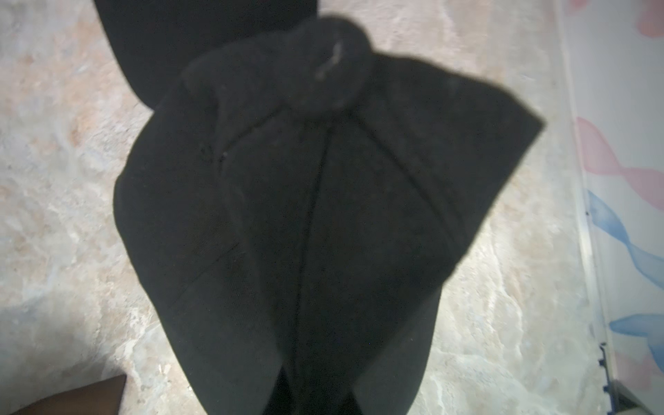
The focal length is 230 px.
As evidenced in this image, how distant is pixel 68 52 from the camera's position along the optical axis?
0.187 metres

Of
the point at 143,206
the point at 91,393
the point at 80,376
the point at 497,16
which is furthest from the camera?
the point at 80,376

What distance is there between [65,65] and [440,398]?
1.408ft

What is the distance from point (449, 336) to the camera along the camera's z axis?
8.53 inches

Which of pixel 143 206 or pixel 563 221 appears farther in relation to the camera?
pixel 563 221

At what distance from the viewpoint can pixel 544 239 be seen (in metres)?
0.205

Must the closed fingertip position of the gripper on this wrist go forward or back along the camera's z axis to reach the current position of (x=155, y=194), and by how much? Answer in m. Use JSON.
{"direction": "forward", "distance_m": 0.042}

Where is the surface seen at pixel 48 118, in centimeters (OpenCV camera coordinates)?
(-22.4, -6.9, 19.4)

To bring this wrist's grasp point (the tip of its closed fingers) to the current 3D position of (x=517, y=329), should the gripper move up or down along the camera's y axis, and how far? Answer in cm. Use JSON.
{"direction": "down", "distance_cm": 5.5}

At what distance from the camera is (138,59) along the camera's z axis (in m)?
0.173

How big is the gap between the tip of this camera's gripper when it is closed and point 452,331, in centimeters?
18.3

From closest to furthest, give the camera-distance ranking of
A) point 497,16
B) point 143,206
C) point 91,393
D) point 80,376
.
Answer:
1. point 143,206
2. point 497,16
3. point 91,393
4. point 80,376

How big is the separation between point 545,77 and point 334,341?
0.826ft

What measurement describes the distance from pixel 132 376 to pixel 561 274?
1.349ft

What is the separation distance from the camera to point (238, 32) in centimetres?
15.9

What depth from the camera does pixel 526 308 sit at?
213mm

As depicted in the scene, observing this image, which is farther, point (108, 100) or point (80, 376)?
point (80, 376)

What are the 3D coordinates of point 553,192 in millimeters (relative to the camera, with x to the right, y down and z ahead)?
(204, -12, 200)

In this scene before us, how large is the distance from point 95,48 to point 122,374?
0.273m

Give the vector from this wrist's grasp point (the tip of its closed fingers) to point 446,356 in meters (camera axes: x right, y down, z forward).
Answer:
(0.122, 0.080, 0.124)

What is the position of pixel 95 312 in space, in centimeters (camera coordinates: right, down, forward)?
(-20.6, 9.1, 21.6)

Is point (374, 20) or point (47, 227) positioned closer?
point (374, 20)

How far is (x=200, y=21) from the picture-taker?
157 mm

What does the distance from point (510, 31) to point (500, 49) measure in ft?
0.044

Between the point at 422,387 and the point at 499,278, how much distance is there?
12.1cm

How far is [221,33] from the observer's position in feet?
0.518

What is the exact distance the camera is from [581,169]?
243 millimetres
